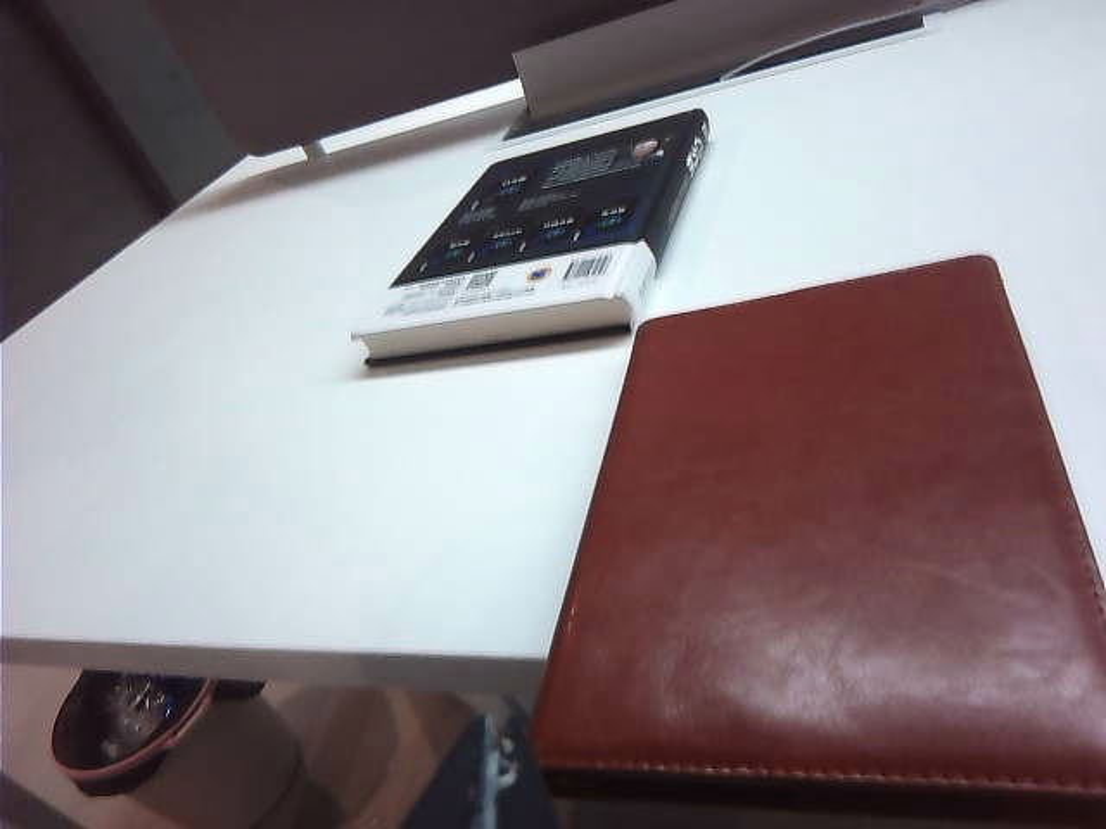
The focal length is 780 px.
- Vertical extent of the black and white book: 2.4 centimetres
